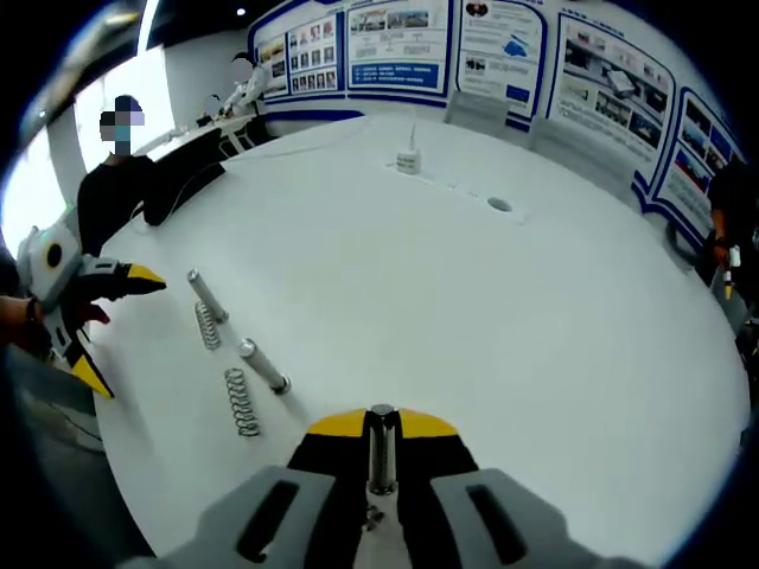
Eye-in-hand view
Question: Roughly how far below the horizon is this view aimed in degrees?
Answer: 47°

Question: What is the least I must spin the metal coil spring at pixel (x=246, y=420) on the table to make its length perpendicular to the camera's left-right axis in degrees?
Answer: 29°

